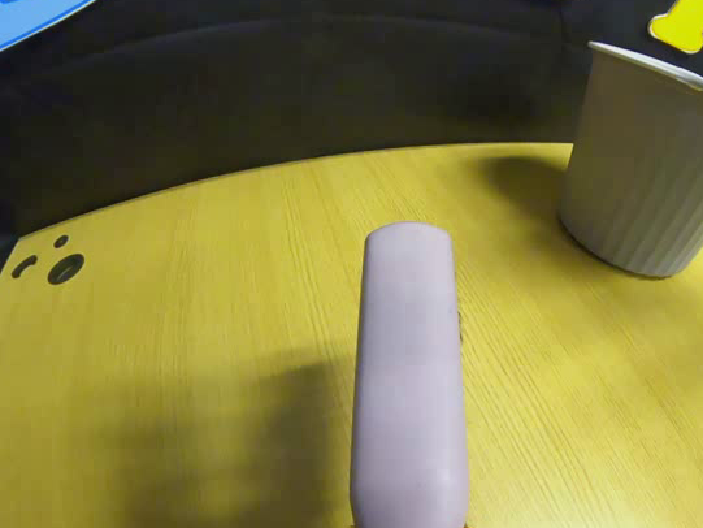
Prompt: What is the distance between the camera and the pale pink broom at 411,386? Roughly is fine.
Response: Approximately 4 in

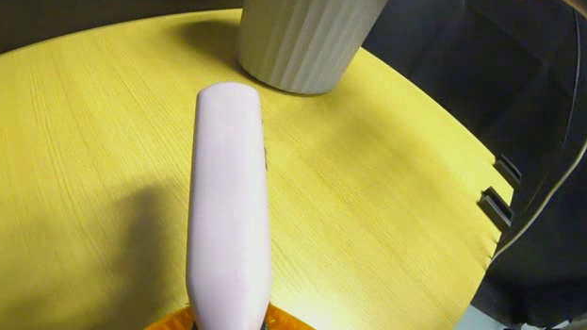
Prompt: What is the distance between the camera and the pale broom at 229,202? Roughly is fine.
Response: Approximately 5 in

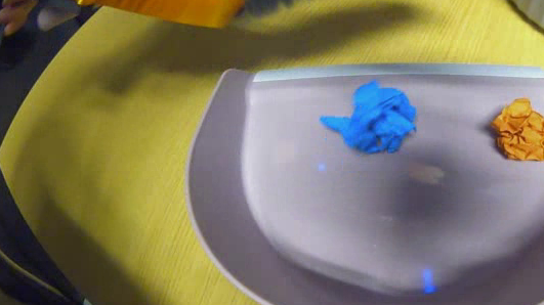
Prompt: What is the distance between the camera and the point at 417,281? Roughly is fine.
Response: Approximately 6 in

